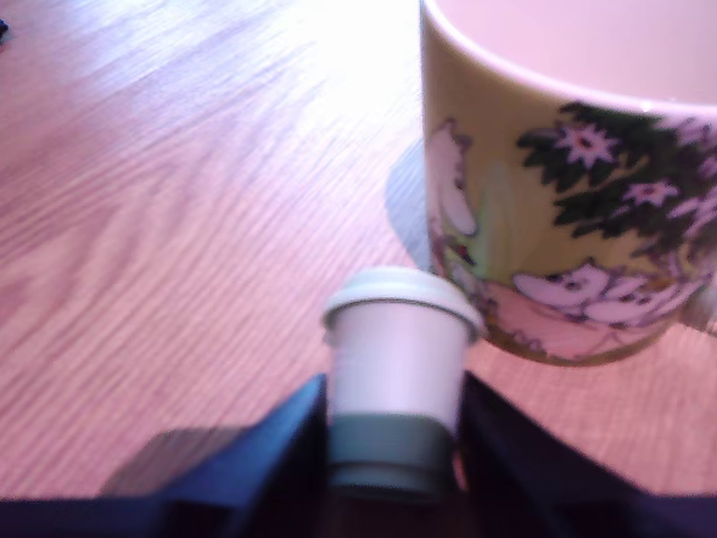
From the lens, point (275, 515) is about 9.2 cm away.
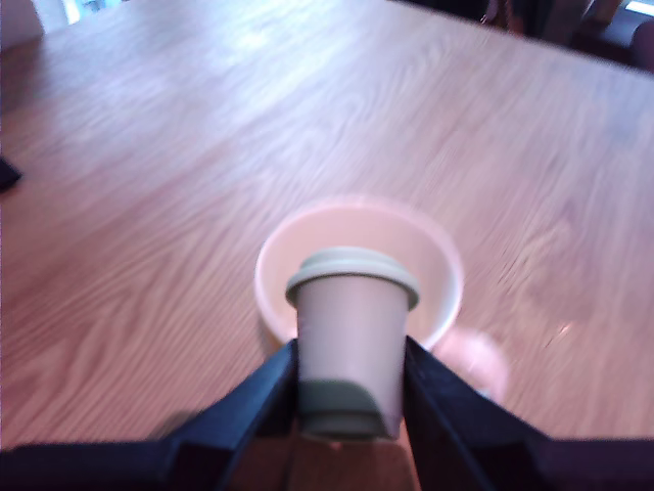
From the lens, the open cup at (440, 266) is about 19.6 cm away.
